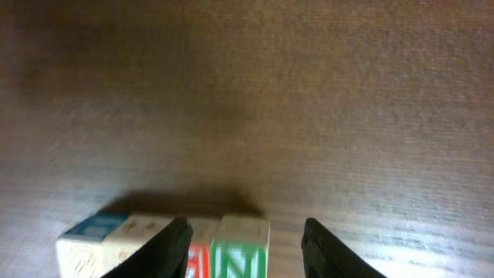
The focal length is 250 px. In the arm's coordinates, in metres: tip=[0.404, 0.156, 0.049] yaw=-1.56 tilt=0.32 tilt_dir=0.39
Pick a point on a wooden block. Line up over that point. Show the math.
Wooden block: at (241, 240)
Spot straight below the gripper: (256, 182)
Gap right in the picture ≈ -0.006 m
Gap up in the picture ≈ -0.024 m
Picture right, in the arm's axes = (cos(yaw), sin(yaw)) = (cos(-1.56), sin(-1.56)) = (0.011, -1.000)
Picture up, in the arm's axes = (-sin(yaw), cos(yaw)) = (1.000, 0.011)
Move = gap right * picture right + gap up * picture up = -0.006 * (0.011, -1.000) + (-0.024) * (1.000, 0.011) = (-0.024, 0.006) m
New position = tip + move = (0.404, 0.156) + (-0.024, 0.006) = (0.380, 0.162) m
Length of the move = sqrt((-0.024)^2 + 0.006^2) = 0.025 m
Lined up already (within 0.02 m)? 0.025 >= 0.02, so no
